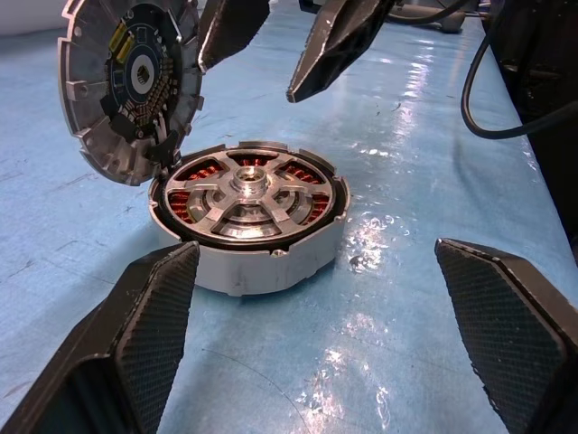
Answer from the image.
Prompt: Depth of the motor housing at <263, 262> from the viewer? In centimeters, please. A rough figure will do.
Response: Estimated at 14 cm.

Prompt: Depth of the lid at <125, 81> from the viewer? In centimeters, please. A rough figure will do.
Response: Estimated at 14 cm.

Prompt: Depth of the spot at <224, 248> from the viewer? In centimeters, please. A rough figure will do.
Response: Estimated at 14 cm.

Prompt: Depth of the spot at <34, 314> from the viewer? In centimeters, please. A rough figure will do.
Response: Estimated at 15 cm.

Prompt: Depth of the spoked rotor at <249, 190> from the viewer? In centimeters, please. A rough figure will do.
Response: Estimated at 17 cm.

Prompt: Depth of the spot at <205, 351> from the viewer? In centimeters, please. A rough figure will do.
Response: Estimated at 14 cm.

